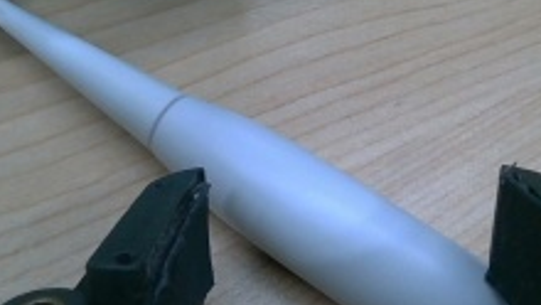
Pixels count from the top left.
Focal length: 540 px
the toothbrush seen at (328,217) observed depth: 0.111m
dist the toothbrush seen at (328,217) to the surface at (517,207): 0.039m
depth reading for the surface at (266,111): 0.146m
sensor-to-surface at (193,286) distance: 0.085m
